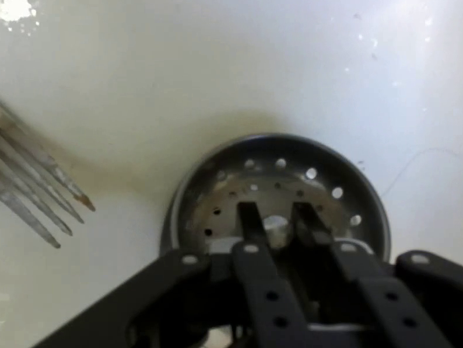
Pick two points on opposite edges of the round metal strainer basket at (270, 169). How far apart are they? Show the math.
Actual size: about 8.5 cm
Edges: (175, 192), (379, 198)
Size in the image = sqrt((379 - 175)^2 + (198 - 192)^2) = 204 px
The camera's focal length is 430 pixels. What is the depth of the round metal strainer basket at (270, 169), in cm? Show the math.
Distance = focal length * actual size / size in the image = 430 * 8.5 / 204 = 17.9 cm
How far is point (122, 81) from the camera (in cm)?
18.7
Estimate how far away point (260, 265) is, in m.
0.118
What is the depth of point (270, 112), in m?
0.210
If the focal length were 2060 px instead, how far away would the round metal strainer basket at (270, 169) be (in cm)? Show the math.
Distance = focal length * actual size / size in the image = 2060 * 8.5 / 204 = 85.8 cm
